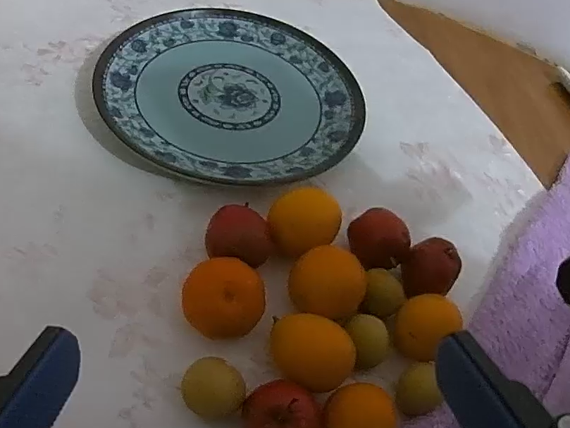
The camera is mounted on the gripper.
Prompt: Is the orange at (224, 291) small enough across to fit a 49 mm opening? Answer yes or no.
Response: Yes.

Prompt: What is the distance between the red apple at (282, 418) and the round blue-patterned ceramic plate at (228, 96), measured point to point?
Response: About 204 mm, straight-line.

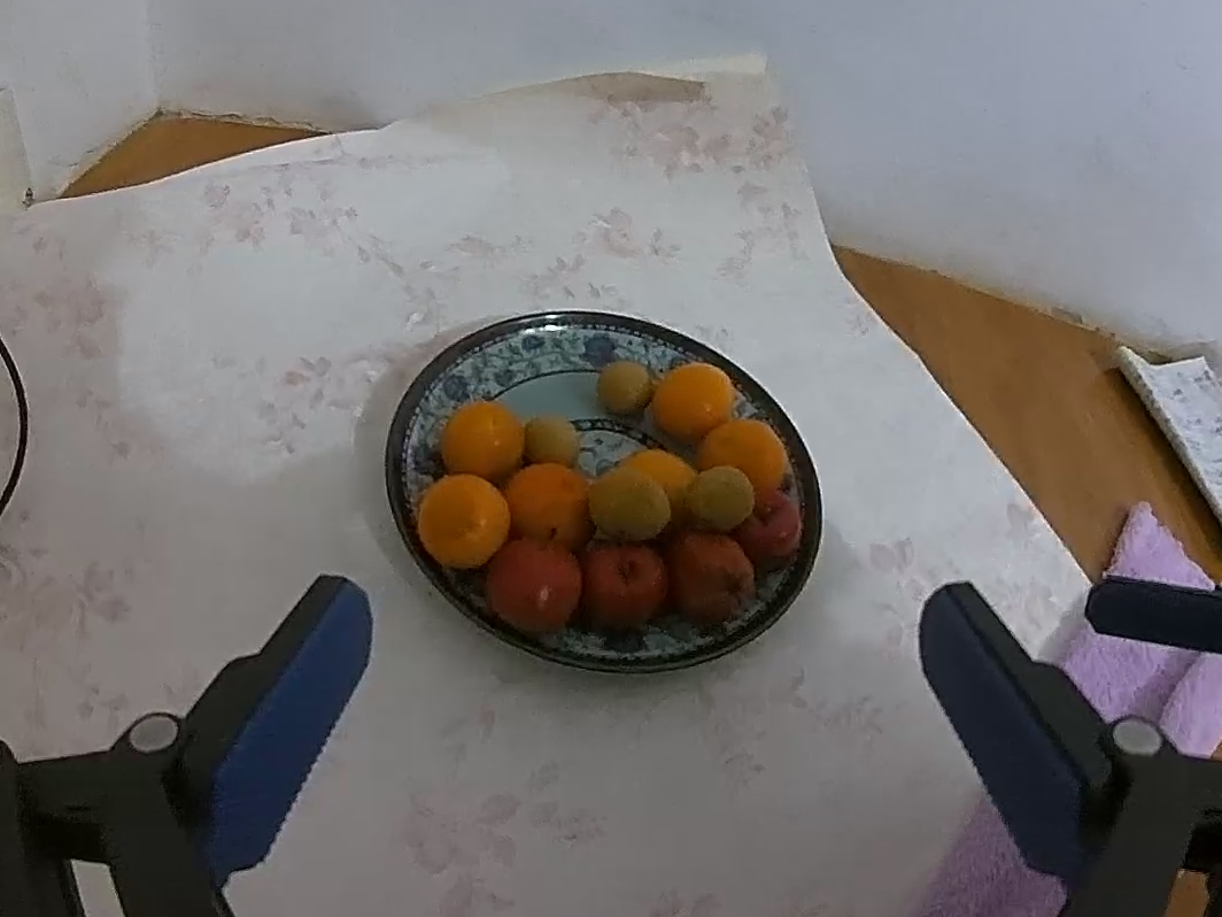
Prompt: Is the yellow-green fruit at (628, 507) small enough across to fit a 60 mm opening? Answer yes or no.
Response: Yes.

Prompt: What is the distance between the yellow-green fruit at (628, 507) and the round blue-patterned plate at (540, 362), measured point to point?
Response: About 110 mm, straight-line.

